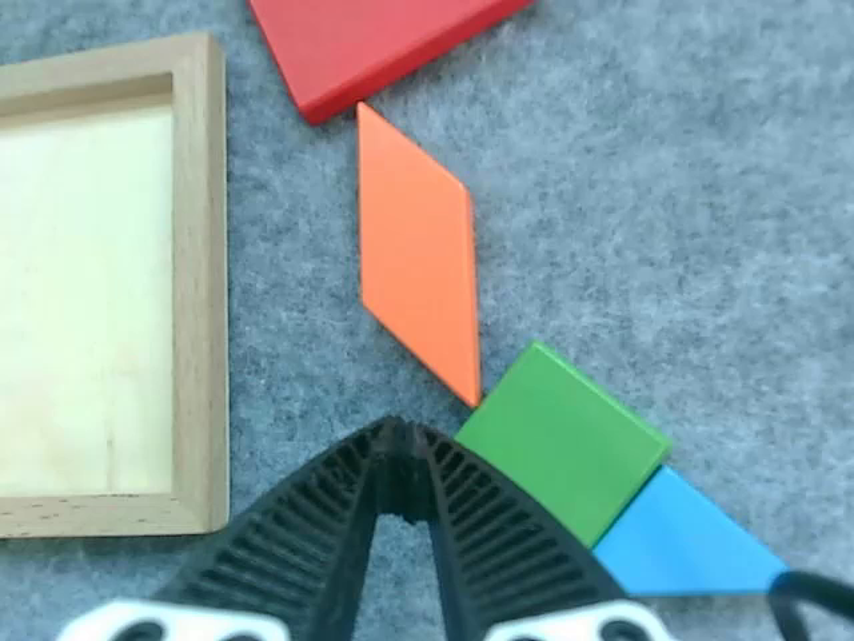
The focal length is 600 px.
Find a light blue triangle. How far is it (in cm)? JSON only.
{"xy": [681, 541], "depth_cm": 11.7}
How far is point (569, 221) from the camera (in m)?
0.139
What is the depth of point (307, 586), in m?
0.083
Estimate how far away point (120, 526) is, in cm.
14.0
